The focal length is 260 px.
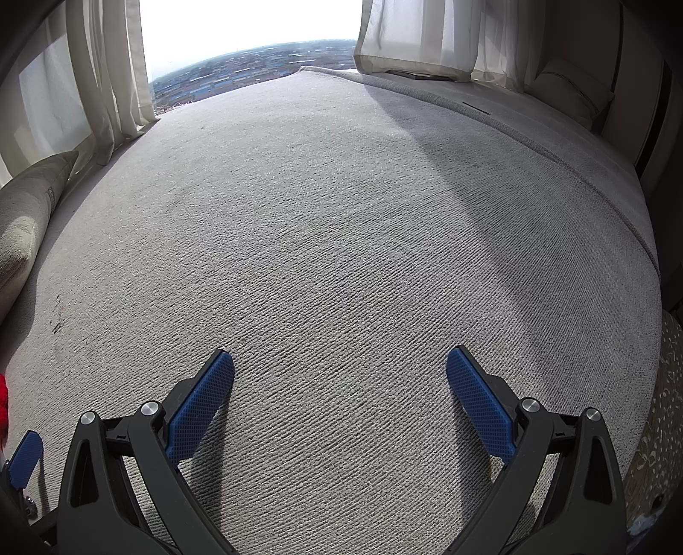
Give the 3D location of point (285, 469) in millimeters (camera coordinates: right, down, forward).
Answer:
(-25, 82, 90)

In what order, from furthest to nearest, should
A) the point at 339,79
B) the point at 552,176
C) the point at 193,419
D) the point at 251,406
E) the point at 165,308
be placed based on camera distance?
the point at 339,79 → the point at 552,176 → the point at 165,308 → the point at 251,406 → the point at 193,419

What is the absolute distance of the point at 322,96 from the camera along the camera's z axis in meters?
0.38

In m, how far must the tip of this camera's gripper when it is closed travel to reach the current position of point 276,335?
0.04

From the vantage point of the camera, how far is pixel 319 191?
200mm

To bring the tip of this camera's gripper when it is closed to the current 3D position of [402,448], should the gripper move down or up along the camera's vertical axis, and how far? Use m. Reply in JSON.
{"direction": "down", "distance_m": 0.037}

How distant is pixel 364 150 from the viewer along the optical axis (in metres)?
0.24

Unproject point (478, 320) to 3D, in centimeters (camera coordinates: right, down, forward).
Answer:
(7.4, 2.3, 13.0)

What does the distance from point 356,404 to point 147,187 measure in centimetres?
31.2

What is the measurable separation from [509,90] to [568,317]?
99.8 cm

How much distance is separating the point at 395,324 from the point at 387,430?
5.4 centimetres

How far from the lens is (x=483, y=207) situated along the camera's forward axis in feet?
0.61

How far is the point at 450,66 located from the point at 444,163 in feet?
2.12

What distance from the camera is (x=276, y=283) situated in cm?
14.9

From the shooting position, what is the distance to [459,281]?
0.15m

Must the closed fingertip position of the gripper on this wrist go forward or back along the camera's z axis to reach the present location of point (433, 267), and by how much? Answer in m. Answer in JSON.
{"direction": "forward", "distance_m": 0.023}

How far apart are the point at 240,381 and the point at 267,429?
0.03m

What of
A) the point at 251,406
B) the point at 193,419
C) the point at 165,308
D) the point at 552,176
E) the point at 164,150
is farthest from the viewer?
the point at 164,150

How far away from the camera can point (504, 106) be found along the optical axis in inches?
16.05

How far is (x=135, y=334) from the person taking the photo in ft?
0.41

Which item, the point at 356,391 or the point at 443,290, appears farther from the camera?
the point at 443,290

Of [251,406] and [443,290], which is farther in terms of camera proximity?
[443,290]

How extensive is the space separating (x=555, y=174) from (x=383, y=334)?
1.023 feet

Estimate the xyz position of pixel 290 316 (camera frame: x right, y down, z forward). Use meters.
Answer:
(-0.028, 0.019, 0.136)

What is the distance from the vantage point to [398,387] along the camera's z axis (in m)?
0.11

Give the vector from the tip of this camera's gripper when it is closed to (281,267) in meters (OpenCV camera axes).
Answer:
(-0.038, -0.044, 0.026)

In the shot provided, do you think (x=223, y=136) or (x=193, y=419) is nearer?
(x=193, y=419)
